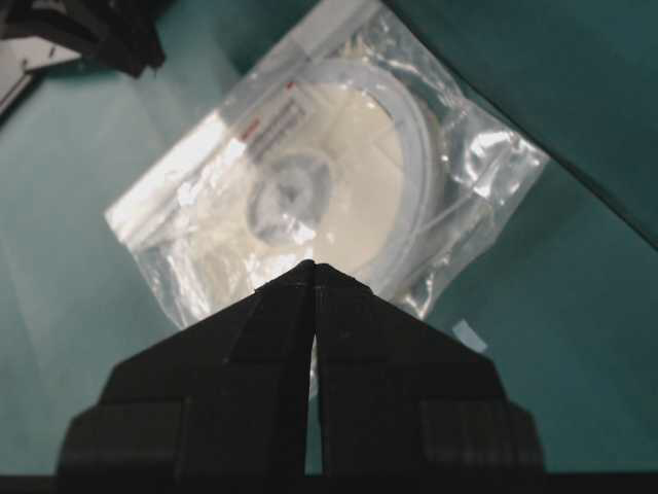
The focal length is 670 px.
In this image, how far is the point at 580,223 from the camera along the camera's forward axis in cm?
29.2

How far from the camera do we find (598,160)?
0.299 metres

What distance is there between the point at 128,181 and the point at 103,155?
0.138 feet

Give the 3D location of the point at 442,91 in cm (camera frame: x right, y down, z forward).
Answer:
(6.1, -8.6, 34.5)

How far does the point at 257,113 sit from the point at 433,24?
11.7cm

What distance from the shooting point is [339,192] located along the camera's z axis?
36.2cm

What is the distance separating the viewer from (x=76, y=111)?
53.7 cm

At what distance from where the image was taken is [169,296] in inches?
16.28

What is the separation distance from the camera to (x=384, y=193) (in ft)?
1.138

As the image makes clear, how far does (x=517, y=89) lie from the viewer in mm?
331

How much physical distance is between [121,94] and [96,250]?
4.95 inches

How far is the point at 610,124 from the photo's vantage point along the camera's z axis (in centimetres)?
30.1

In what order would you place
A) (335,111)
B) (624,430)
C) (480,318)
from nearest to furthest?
1. (624,430)
2. (480,318)
3. (335,111)

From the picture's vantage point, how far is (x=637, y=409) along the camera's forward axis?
0.848ft

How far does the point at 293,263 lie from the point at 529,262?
12.8cm

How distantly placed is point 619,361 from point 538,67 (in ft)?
0.489

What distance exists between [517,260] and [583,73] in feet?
0.315

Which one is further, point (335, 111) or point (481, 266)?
point (335, 111)

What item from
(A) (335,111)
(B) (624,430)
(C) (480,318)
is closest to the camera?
(B) (624,430)

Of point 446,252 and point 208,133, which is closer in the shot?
point 446,252

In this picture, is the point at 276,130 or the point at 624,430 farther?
the point at 276,130

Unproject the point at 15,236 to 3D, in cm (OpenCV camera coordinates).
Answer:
(-24.6, -1.6, 53.1)

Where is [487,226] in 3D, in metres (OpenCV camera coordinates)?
(0.076, -0.014, 0.312)
